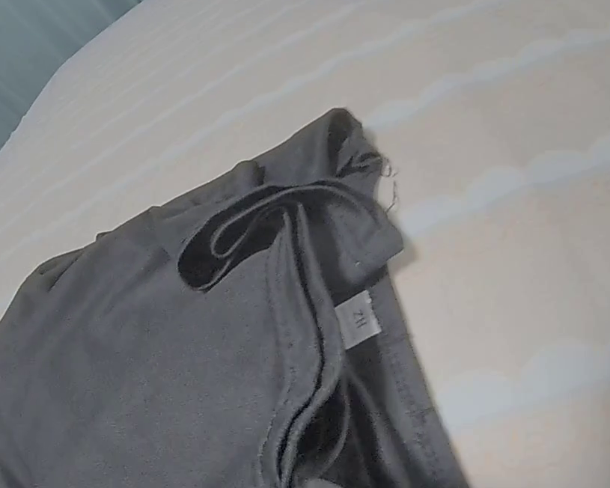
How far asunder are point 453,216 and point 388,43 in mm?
153

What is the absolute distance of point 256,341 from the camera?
0.431 ft

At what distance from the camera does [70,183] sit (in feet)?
1.262

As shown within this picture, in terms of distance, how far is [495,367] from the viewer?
11.2cm

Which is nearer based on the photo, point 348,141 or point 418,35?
point 348,141

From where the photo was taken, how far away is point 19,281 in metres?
0.321

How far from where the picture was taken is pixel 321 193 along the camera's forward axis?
155 mm

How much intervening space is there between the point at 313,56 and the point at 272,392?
0.811 feet

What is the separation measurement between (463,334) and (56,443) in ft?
0.598

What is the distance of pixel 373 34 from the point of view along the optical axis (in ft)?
0.851

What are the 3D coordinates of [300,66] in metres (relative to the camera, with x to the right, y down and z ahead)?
(-0.002, -0.130, 0.276)

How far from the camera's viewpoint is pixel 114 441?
5.33 inches

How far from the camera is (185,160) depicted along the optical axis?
27.6 cm

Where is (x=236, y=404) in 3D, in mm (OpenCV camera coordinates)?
(-23, 54, 123)

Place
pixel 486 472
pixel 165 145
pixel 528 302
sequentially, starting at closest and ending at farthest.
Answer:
pixel 486 472, pixel 528 302, pixel 165 145

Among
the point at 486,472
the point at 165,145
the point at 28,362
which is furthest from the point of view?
the point at 165,145

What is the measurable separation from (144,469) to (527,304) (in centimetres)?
14.9

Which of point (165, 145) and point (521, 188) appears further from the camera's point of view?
point (165, 145)

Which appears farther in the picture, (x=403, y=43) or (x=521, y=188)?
(x=403, y=43)

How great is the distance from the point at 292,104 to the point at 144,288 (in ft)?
0.503

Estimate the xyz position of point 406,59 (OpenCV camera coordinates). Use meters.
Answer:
(0.062, -0.112, 0.224)

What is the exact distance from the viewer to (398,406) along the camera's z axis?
117mm

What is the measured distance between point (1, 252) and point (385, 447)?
19.76 inches
